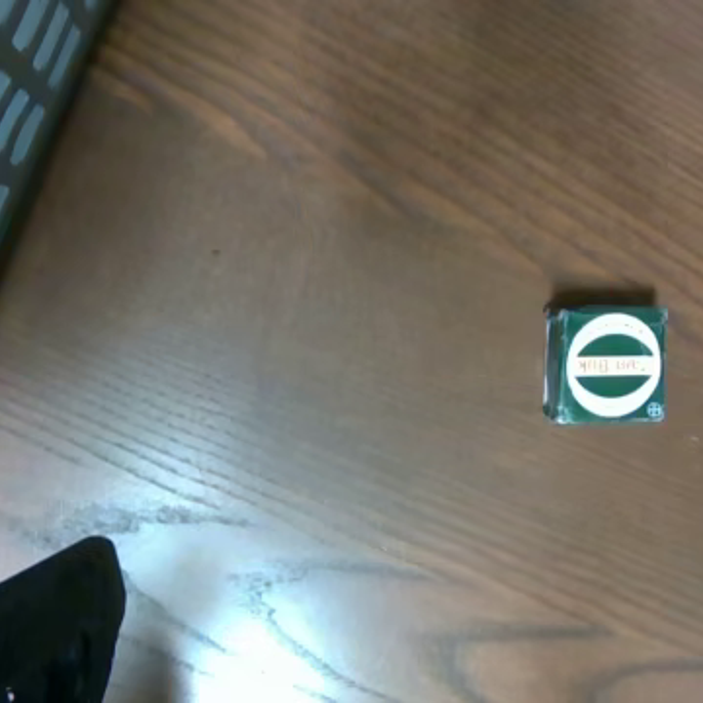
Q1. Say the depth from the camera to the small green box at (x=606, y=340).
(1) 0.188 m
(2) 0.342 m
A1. 2

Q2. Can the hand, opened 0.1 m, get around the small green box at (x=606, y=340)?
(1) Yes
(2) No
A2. 1

